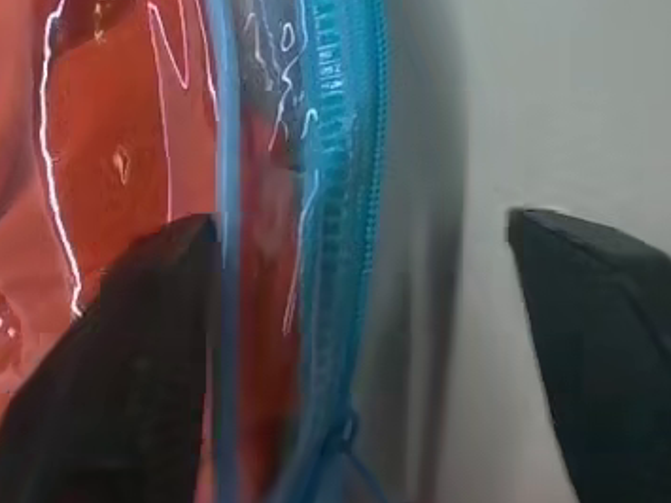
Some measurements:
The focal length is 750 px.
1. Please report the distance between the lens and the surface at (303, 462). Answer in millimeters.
About 107 mm from the camera.
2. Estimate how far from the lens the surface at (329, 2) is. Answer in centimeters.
It's about 10.5 cm away.
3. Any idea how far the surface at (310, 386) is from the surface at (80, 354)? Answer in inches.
approx 1.7 in
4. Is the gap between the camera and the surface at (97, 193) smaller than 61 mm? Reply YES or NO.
NO
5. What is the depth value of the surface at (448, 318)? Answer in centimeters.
It's 11.0 cm away.
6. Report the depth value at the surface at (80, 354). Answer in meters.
Depth: 0.069 m.
